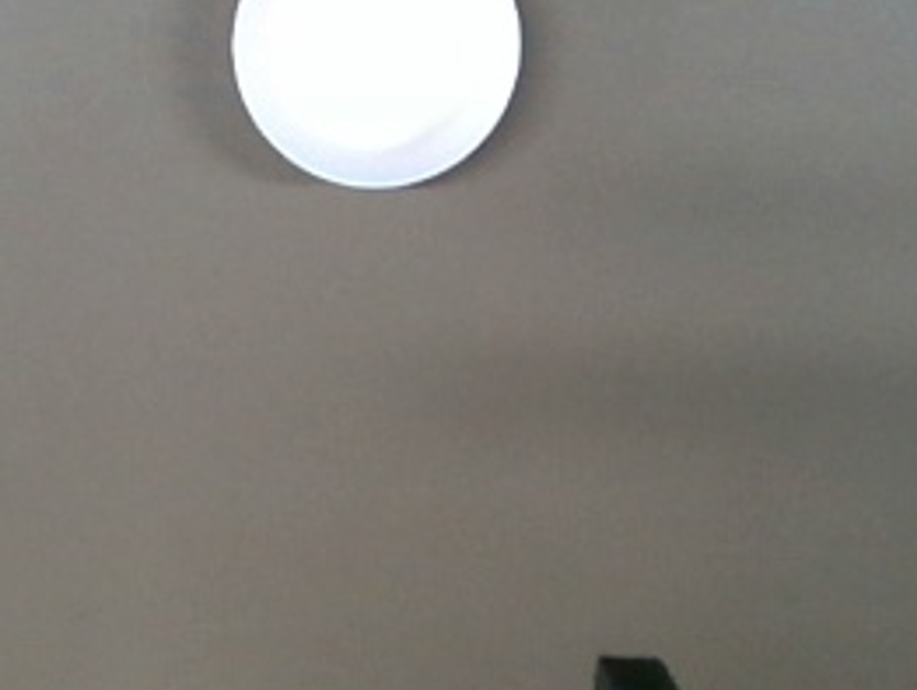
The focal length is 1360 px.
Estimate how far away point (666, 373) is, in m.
0.625
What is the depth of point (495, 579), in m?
0.641
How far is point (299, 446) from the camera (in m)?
0.635
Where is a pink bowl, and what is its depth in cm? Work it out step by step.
Position in the image: (376, 47)
Opposite edges: (232, 45), (523, 45)
Apparent span = 523 - 232 = 291 px
Physical span ~ 12.6 cm
Distance from the camera = focal length * physical span / apparent span = 1360 * 12.6 / 291 = 58.9 cm
